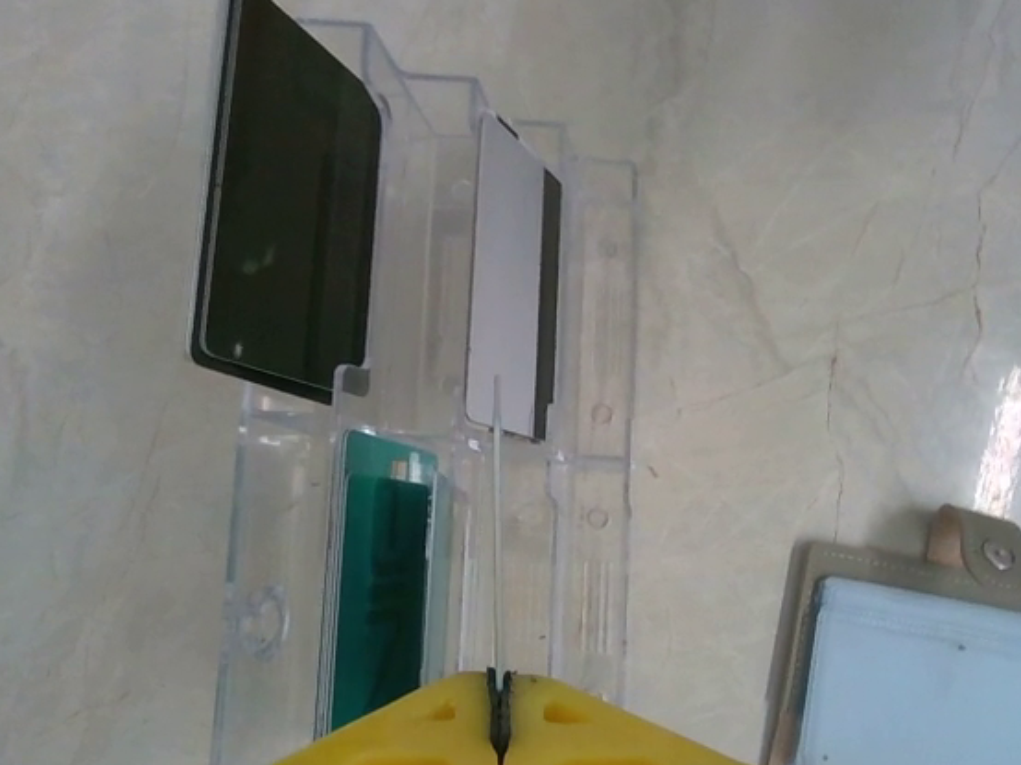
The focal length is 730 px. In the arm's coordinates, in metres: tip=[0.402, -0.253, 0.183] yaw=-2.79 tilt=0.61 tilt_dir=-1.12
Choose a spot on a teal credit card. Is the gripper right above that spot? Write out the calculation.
Teal credit card: pixel (387, 478)
Going straight down, the gripper lands at: (535, 614)
Error right in the image ≈ -0.034 m
Error up in the image ≈ 0.040 m
Image right, in the arm's axes = (cos(yaw), sin(yaw)) = (cos(-2.79), sin(-2.79)) = (-0.939, -0.344)
Image up, in the arm's axes = (-sin(yaw), cos(yaw)) = (0.344, -0.939)
Move = error right × image right + error up × image up = -0.034 × (-0.939, -0.344) + 0.040 × (0.344, -0.939) = (0.046, -0.026) m
Target = tip + move = (0.402, -0.253) + (0.046, -0.026) = (0.448, -0.279) m
Distance to move = √(0.046² + (-0.026)²) = 0.053 m
Lined up (within 0.02 m)? 0.053 ≥ 0.02, so no
